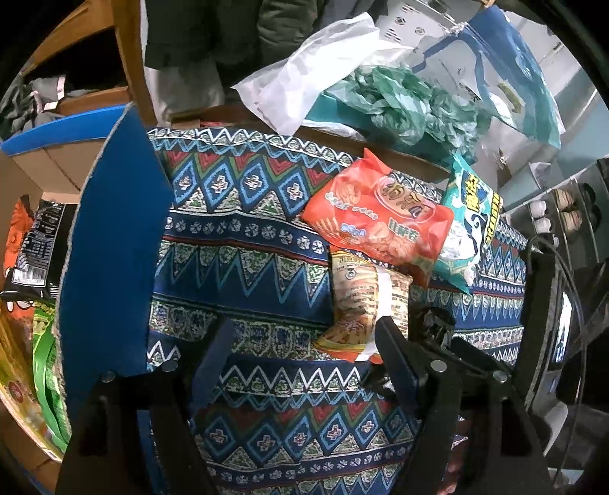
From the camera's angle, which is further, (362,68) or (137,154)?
(362,68)

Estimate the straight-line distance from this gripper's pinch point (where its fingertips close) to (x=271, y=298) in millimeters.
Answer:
46

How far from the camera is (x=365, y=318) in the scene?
0.498 ft

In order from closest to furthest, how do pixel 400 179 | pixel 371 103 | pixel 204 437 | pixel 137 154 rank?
pixel 137 154 → pixel 204 437 → pixel 400 179 → pixel 371 103

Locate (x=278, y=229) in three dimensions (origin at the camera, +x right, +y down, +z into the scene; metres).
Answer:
(-0.020, -0.022, 0.183)

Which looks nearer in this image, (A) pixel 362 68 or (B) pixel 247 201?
(B) pixel 247 201

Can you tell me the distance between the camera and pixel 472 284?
233 millimetres

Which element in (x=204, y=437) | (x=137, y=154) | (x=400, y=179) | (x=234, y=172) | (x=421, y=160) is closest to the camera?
(x=137, y=154)

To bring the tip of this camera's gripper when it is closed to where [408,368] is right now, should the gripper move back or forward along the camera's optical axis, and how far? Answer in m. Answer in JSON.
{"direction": "back", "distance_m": 0.059}

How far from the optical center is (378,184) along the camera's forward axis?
0.602 feet

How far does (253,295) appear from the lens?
0.545ft

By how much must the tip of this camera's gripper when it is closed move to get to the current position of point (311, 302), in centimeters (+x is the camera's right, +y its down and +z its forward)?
(0.7, 0.2, 5.3)

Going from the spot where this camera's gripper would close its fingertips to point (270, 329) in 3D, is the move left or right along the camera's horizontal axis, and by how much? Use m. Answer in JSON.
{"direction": "left", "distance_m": 0.024}

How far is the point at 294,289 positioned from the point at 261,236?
4.8cm

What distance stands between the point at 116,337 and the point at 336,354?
15.2cm

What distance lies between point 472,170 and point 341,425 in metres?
0.330

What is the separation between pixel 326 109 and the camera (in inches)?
10.69

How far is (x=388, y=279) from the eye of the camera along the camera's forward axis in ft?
0.507

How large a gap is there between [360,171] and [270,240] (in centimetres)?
9.0

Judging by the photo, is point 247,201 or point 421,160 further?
point 421,160

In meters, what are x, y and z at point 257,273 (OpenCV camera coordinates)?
(-0.034, 0.012, 0.170)

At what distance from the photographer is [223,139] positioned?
0.198 metres

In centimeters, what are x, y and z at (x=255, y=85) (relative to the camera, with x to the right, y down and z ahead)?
(-7.6, -27.1, 29.0)

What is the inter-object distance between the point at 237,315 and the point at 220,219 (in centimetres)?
7.8

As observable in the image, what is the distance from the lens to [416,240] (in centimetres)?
20.0

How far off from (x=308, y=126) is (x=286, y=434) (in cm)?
36.1

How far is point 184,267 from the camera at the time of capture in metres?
0.172
